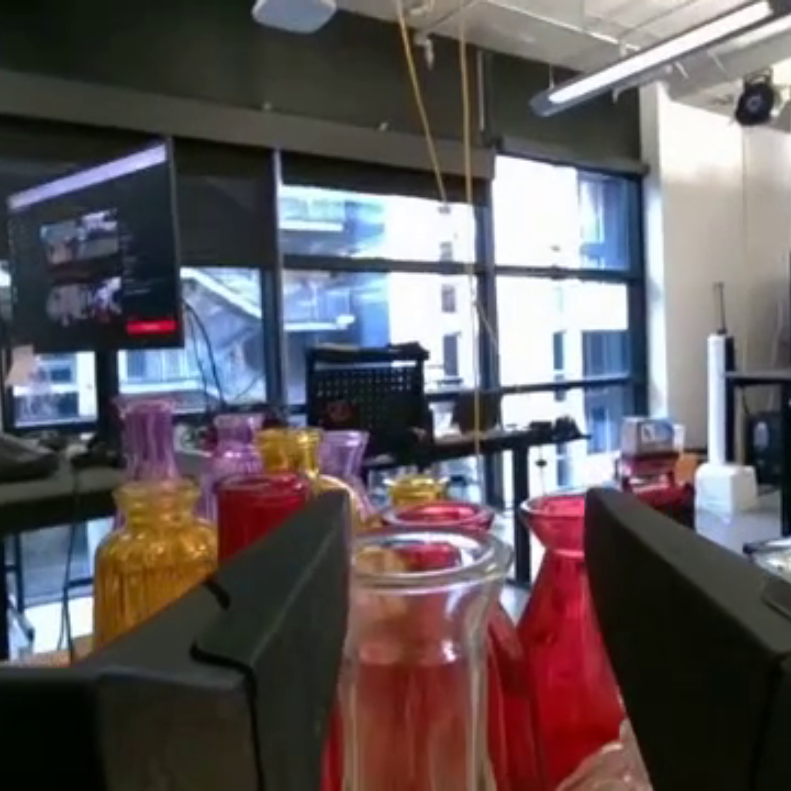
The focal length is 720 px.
The yellow vase at pixel (x=154, y=559) lies ahead of the gripper tips, along the gripper axis, by 146 mm.
The sideways correction needed to align the end effector with the red vase at pixel (x=570, y=666) is 45 mm to the right.
The forward offset of the red vase at pixel (x=570, y=666) from the gripper's fingertips along the gripper's axis is 98 mm.
Lining up the fingers on the yellow vase at pixel (x=154, y=559) means moving them 109 mm to the left and 103 mm down.
In end-effector coordinates, the vertical delta from the gripper's pointing axis to the red vase at pixel (x=570, y=666) is 113 mm down.
